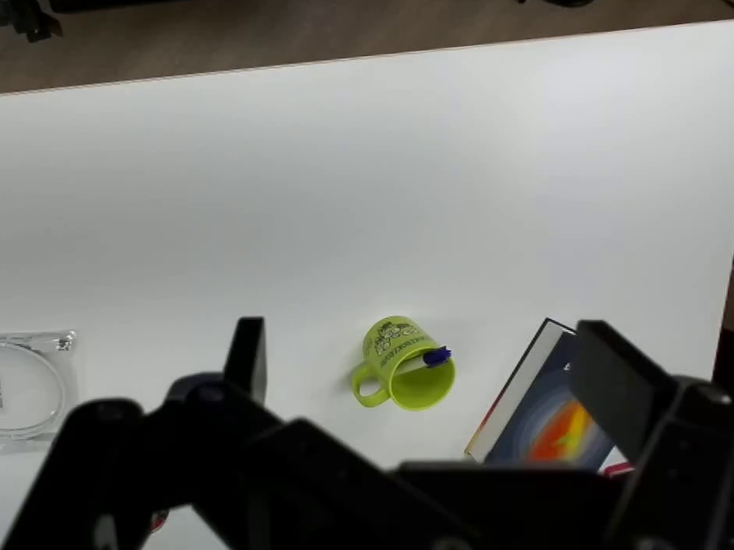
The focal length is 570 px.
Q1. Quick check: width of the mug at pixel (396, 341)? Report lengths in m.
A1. 0.117

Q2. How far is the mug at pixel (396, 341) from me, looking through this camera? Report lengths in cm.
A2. 69.4

